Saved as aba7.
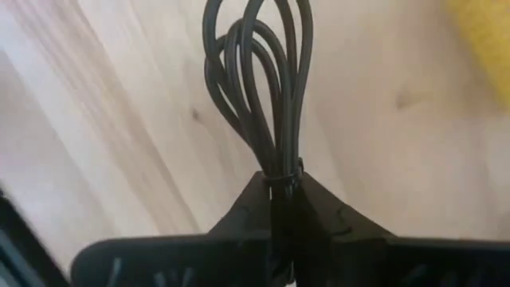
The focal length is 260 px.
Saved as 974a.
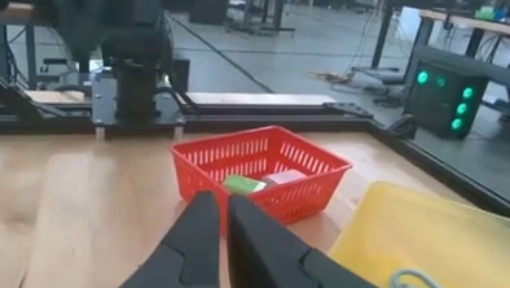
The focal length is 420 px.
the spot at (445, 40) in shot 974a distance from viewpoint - 402.1 centimetres.
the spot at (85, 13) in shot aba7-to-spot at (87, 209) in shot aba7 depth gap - 2.5 centimetres.
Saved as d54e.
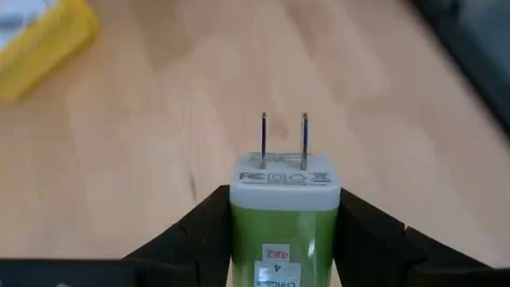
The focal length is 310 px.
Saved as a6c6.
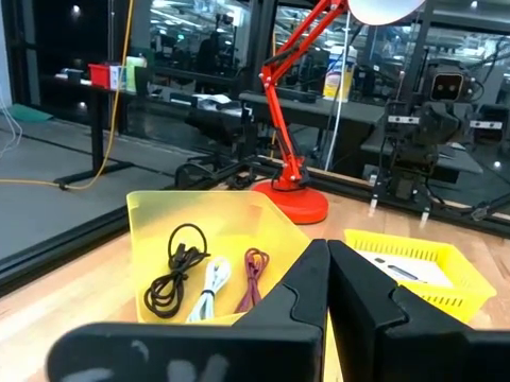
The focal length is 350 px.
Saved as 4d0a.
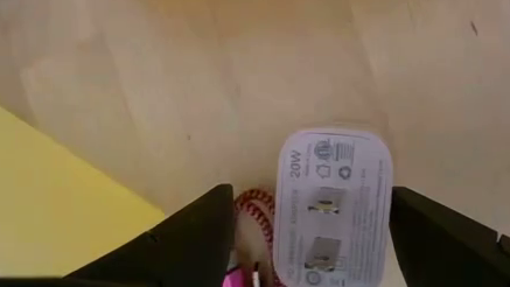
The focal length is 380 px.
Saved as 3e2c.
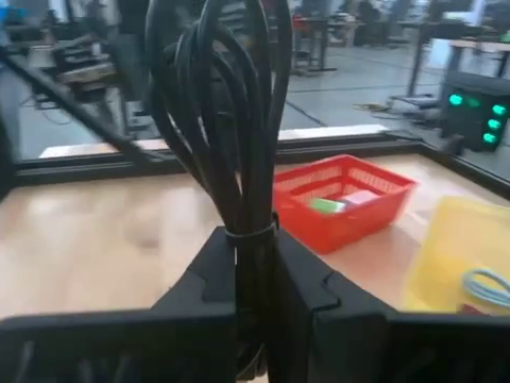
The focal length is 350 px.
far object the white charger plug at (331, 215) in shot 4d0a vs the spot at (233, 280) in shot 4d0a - The spot at (233, 280) in shot 4d0a.
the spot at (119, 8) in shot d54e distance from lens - 32.4 centimetres.
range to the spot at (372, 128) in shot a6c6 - 102.9 centimetres.
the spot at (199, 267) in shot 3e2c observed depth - 7.5 centimetres.
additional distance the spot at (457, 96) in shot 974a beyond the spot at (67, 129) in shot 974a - 299.7 centimetres.
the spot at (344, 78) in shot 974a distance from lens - 458.1 centimetres.
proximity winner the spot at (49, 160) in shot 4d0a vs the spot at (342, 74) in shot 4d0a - The spot at (342, 74) in shot 4d0a.
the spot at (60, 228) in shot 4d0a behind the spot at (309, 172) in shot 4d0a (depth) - 8.3 centimetres.
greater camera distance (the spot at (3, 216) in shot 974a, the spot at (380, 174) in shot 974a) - The spot at (380, 174) in shot 974a.
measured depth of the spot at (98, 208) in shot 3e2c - 46.4 centimetres.
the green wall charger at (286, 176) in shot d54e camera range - 8.6 centimetres.
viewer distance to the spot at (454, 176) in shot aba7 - 17.2 centimetres.
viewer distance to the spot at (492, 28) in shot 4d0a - 11.1 centimetres.
